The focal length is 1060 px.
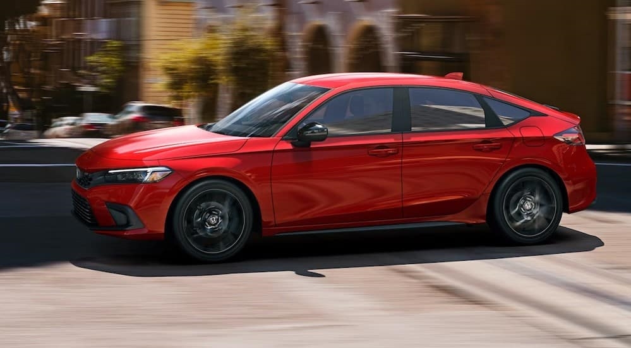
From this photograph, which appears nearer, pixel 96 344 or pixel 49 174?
pixel 96 344

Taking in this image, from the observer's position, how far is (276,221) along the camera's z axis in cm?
814

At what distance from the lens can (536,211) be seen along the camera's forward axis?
29.3ft

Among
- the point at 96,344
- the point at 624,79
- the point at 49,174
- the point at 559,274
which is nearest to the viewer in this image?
the point at 96,344

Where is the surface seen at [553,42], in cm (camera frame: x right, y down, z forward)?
(509, -280, 2272)

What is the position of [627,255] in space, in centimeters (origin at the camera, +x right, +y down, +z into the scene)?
(254, 66, 866)

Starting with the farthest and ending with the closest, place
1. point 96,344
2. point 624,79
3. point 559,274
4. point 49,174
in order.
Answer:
1. point 624,79
2. point 49,174
3. point 559,274
4. point 96,344

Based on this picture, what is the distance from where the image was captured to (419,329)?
20.4 feet

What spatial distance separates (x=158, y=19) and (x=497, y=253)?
88.5ft

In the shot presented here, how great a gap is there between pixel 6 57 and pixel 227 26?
5072 millimetres

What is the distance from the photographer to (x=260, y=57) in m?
23.9

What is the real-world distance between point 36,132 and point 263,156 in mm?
14582

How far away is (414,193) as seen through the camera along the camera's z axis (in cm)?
849

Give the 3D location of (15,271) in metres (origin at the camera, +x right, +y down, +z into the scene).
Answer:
(-2.18, 0.70, 7.72)

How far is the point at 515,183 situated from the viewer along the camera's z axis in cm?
883

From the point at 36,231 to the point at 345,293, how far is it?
11.6 feet

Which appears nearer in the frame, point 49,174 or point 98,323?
point 98,323

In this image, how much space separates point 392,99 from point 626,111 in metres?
14.9

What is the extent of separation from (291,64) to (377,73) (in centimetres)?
1888

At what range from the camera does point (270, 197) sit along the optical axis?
8.06 m

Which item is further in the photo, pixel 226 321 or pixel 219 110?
pixel 219 110

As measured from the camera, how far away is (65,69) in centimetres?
2269

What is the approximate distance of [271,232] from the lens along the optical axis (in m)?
8.18
